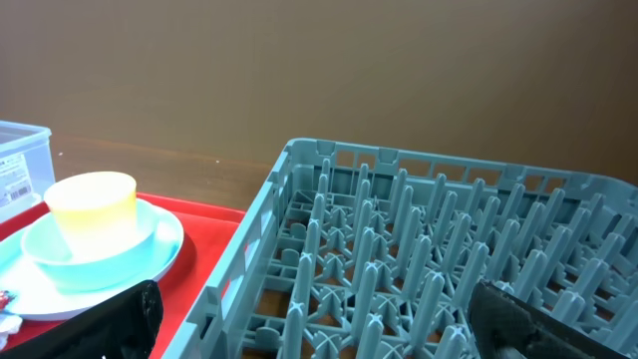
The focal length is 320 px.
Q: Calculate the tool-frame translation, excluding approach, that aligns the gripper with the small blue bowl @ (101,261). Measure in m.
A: left: 0.20; down: 0.12
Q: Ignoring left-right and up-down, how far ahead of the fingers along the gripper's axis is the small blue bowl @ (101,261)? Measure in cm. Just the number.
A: 16
